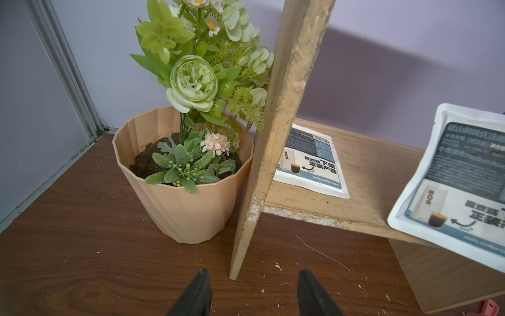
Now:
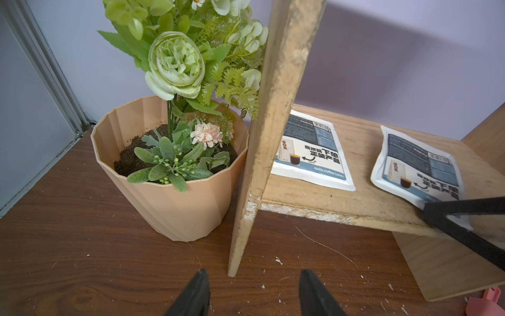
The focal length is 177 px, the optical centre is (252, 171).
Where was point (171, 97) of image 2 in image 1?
[187, 110]
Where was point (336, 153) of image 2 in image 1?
[333, 164]
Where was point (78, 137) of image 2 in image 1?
[92, 142]
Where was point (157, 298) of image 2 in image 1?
[161, 297]
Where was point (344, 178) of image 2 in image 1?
[340, 187]
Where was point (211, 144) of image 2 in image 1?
[219, 153]
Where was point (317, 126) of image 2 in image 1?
[317, 139]
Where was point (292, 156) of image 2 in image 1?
[293, 166]
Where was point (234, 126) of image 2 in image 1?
[240, 136]
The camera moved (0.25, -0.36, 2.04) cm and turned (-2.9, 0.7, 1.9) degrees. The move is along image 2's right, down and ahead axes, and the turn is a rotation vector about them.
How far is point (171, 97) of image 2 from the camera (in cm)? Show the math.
Same point in image 1: (187, 110)
Lens distortion: small
Corrected for the turn = (187, 110) rotated by (2.9, -0.7, -1.9) degrees = (181, 102)
Parallax in x = 181 - 171 = 10 px
Pixels from centre = 181 - 252 = -71 px
Depth = (focal length * move right - pixels from centre * move ahead) / parallax = (177 * 0.25 - (-71) * 2.04) / 10 = (44.25 - (-144.84)) / 10 = 189.09 / 10 = 18.9 cm
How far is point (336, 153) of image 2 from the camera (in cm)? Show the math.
Same point in image 1: (333, 164)
Lens distortion: small
Corrected for the turn = (333, 164) rotated by (2.9, -0.7, -1.9) degrees = (330, 152)
Parallax in x = 330 - 336 = -6 px, too small to triangulate
Estimated depth ≈ 21.6 cm
